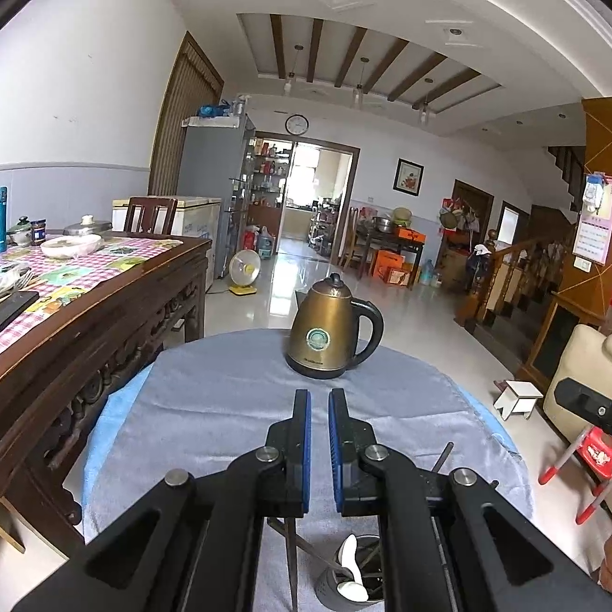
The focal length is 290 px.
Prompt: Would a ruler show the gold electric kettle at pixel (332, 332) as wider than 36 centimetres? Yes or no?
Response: No.

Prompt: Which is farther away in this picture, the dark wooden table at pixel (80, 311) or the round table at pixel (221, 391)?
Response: Farther: the round table

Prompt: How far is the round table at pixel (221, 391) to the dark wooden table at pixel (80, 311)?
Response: I'd say 32 centimetres.

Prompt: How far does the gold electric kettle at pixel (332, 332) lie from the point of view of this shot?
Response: Its depth is about 64 centimetres.

